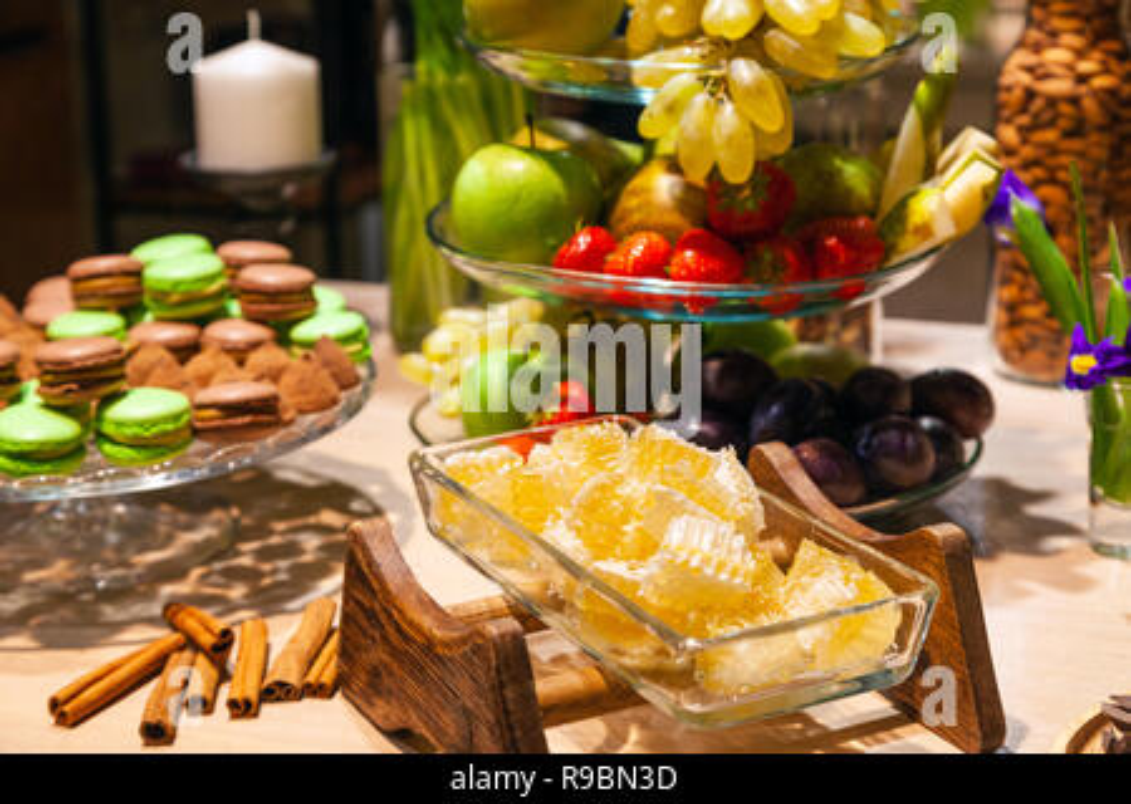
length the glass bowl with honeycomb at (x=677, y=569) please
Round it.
Roughly 9 inches at its longest.
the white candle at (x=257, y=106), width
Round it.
About 3 inches.
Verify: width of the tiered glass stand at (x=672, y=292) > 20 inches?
no
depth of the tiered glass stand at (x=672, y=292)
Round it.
The tiered glass stand at (x=672, y=292) sits about 46 inches away.
